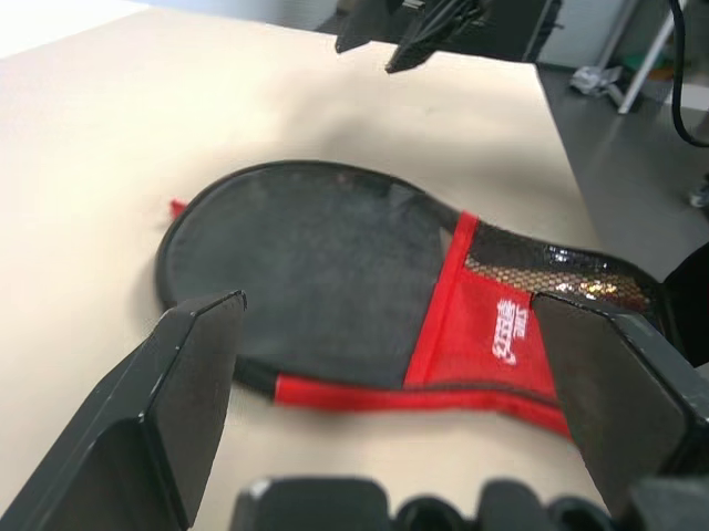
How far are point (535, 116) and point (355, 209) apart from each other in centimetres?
24.5

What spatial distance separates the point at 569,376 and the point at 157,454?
75 mm

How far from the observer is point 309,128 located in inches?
14.26

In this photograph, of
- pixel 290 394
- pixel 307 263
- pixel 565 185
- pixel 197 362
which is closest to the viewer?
pixel 197 362

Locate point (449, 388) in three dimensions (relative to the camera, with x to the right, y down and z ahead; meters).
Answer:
(0.044, 0.055, 0.201)

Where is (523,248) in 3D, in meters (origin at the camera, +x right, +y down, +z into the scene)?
(0.101, -0.013, 0.261)

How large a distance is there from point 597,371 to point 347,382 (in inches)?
5.31

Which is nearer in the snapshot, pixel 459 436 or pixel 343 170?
pixel 459 436

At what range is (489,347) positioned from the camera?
0.216m

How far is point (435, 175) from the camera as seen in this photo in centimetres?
33.1

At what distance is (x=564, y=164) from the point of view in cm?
35.6

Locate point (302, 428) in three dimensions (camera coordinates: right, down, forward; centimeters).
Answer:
(-2.3, 7.2, 19.7)

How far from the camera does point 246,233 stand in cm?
26.3

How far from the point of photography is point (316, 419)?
0.658ft

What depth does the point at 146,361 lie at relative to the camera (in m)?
0.066

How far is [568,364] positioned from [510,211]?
0.781 ft

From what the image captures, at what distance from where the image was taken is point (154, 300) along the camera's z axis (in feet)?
0.769

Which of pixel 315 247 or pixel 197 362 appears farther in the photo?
pixel 315 247

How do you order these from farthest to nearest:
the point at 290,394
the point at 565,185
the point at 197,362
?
the point at 565,185, the point at 290,394, the point at 197,362

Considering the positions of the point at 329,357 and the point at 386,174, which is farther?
the point at 386,174

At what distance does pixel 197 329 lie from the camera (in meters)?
0.074

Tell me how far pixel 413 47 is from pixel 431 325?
16.7cm

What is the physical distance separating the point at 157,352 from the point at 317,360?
0.144 m
